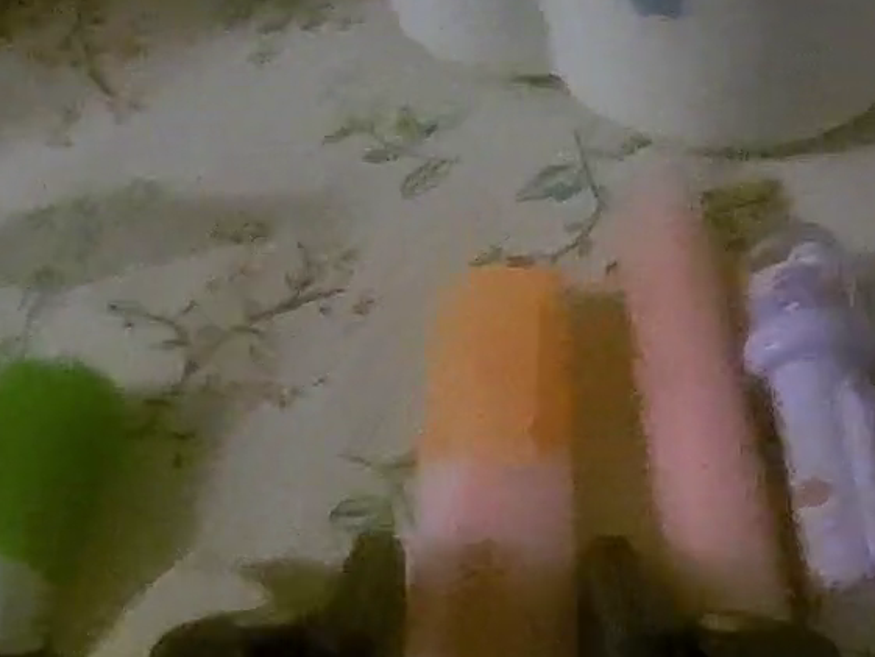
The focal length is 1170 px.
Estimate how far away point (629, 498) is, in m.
0.17
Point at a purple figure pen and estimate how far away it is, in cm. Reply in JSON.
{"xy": [830, 428], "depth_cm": 16.1}
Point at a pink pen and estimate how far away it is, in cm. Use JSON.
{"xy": [693, 381], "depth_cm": 17.4}
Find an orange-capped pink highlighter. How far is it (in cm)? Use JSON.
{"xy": [492, 428], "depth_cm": 15.5}
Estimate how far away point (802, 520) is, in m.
0.16
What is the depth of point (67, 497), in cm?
18.2
